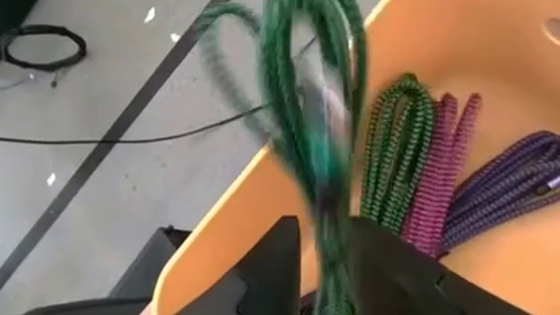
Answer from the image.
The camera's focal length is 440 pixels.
quick q: the point at (168,53) under 300 centimeters from the cam? True or false?
=> true
Is the point at (485,93) nearer the camera than the point at (290,268), or is it the reverse?
=> the point at (290,268)
Can you measure the point at (168,53) to the point at (485,93)?
=> 143.7 centimeters
What's the distance from my viewpoint to the point at (34,97)?
=> 181.9 centimeters
What's the camera's distance to the point at (136,111)?
=> 153.2 centimeters
